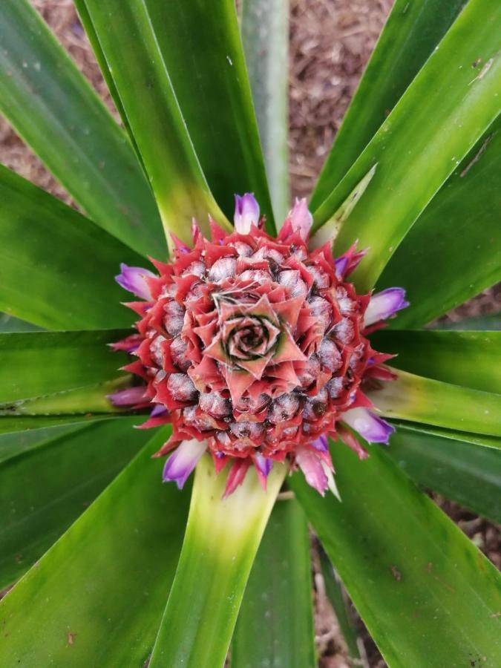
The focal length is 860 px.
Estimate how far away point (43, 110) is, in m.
0.30
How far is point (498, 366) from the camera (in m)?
0.24
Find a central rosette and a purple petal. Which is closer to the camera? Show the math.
Central rosette: pixel (253, 341), depth ≈ 21.7 cm
Purple petal: pixel (368, 425), depth ≈ 26.3 cm
Comparison: 21.7 < 26.3
Answer: central rosette
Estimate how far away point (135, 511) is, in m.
0.27
